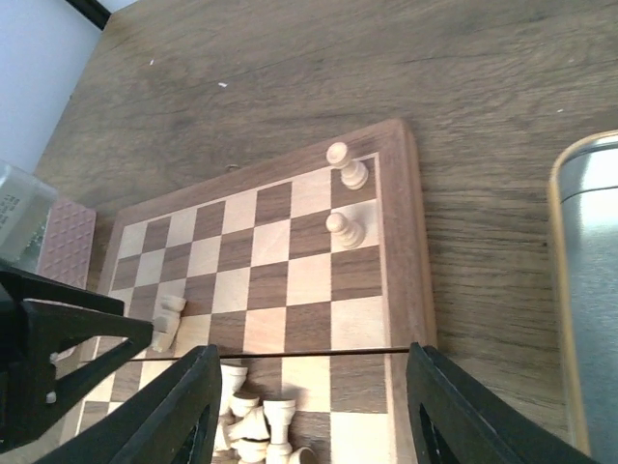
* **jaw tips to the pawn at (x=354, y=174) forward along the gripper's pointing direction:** 5.9 inches
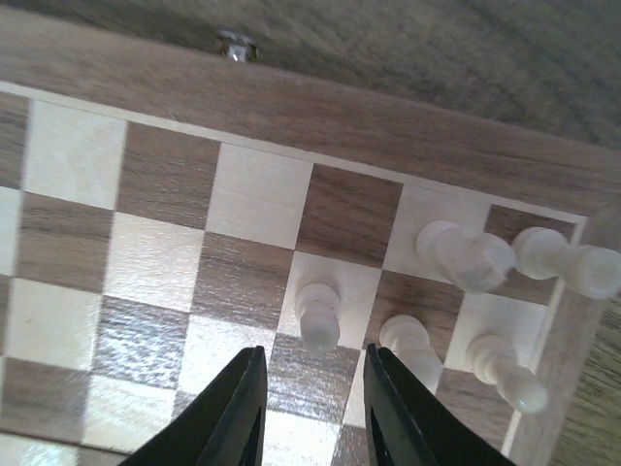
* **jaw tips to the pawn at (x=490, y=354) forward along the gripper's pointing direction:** 1.0 inches
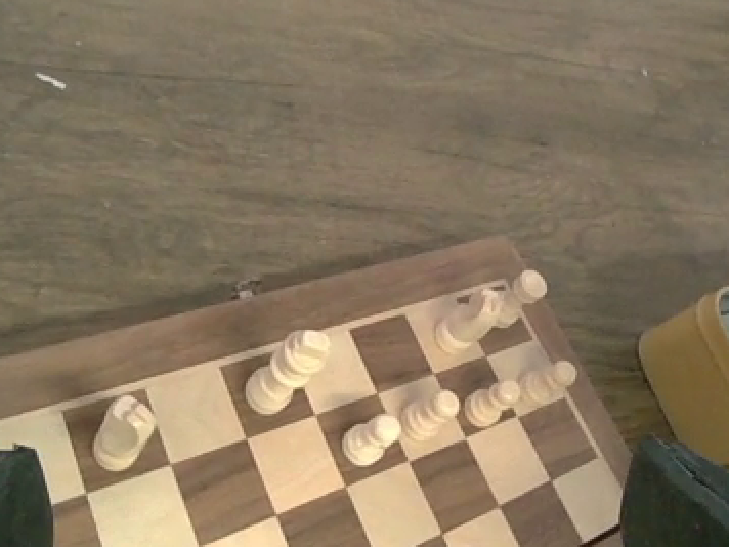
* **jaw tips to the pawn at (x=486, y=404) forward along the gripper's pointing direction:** 7.8 inches
